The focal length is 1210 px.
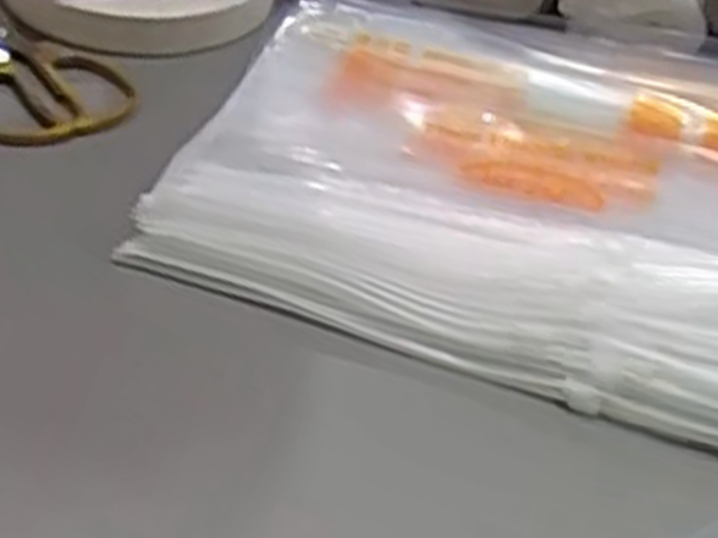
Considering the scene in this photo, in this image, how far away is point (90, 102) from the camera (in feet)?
2.095

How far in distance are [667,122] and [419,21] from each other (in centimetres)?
15.8

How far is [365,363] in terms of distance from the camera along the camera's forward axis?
51.4cm

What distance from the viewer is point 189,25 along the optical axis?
2.181 feet

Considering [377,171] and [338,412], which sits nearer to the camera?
[338,412]

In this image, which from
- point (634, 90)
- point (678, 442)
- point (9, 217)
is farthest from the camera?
point (634, 90)

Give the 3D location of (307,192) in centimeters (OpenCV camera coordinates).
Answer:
(-2.4, -3.5, 55.4)

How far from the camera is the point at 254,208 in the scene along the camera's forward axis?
54.0cm

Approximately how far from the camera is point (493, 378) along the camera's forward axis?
20.18 inches

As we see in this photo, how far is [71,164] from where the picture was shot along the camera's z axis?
0.594 metres

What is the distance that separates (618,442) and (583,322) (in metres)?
0.050

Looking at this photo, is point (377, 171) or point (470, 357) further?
point (377, 171)

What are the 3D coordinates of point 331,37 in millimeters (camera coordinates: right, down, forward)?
(-16, -133, 691)

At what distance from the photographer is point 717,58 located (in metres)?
0.714

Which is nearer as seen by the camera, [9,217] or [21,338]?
[21,338]

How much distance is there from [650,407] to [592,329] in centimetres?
3.8

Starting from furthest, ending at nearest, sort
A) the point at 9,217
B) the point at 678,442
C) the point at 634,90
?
the point at 634,90, the point at 9,217, the point at 678,442

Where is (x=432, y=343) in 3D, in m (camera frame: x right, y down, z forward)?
(0.031, 0.032, 0.516)

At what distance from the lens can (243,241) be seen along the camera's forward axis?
1.742 ft

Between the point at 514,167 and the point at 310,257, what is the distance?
5.73 inches

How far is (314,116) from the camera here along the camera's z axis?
62.3 centimetres

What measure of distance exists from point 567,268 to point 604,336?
0.112 feet

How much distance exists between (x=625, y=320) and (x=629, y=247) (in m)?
0.039
